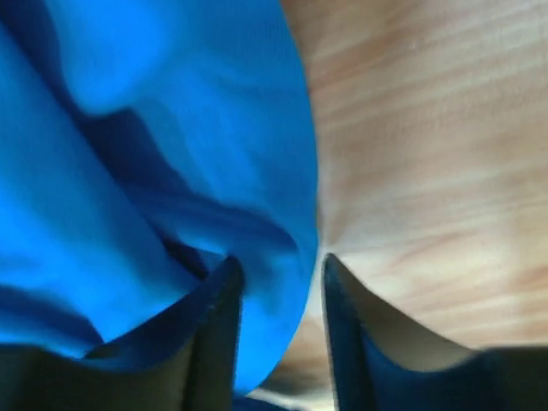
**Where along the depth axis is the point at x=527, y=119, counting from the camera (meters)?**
Around 0.111 m

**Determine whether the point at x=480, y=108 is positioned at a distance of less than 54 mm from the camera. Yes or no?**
No

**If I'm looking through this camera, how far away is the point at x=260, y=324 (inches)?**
Around 6.4 in

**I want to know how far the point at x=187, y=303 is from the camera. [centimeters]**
Around 10.5 cm

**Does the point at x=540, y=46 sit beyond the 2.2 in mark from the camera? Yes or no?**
Yes

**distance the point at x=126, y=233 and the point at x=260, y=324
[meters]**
Around 0.059 m

